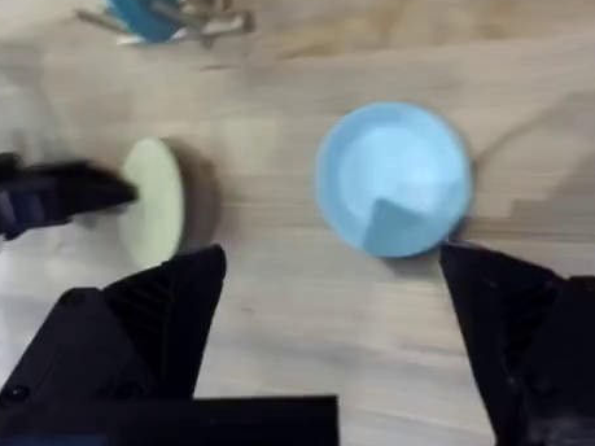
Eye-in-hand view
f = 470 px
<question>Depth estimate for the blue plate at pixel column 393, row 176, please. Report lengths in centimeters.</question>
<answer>~34.4 cm.</answer>
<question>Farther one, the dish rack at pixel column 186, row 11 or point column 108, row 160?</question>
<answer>Point column 108, row 160.</answer>
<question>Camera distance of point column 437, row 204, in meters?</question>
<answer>~0.331 m.</answer>
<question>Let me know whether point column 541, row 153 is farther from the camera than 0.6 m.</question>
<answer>No.</answer>
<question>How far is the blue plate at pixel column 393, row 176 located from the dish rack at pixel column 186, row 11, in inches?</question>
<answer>~8.1 in.</answer>
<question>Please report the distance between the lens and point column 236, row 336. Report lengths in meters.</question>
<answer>~0.427 m.</answer>
